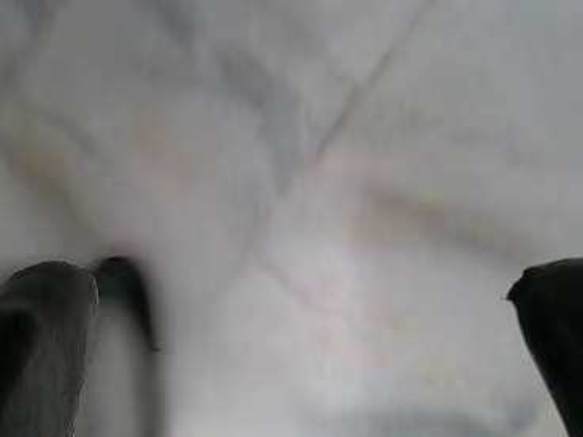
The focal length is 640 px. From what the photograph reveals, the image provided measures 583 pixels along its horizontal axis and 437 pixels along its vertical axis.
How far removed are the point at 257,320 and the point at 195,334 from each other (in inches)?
2.48

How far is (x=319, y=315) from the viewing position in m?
0.63

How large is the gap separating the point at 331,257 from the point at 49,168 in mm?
285

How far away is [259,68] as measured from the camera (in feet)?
1.95

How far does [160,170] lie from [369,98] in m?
0.21

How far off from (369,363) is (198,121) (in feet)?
0.94

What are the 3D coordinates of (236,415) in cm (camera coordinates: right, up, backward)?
(-5.6, -19.9, -63.9)

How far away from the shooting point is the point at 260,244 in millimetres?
621

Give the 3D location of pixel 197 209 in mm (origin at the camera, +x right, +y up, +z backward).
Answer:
(-92, 8, -611)

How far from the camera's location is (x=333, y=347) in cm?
62.6

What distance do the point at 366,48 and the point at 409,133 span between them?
89 millimetres

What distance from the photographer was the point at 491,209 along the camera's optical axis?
0.63m

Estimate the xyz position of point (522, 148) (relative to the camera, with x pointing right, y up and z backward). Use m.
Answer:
(0.213, 0.066, -0.626)

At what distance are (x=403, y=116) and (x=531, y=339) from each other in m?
0.53

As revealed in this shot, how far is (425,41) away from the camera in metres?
0.60

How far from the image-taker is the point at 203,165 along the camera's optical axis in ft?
1.98

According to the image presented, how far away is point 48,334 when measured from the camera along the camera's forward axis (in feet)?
0.24

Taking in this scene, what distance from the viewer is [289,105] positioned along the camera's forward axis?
60.3 centimetres
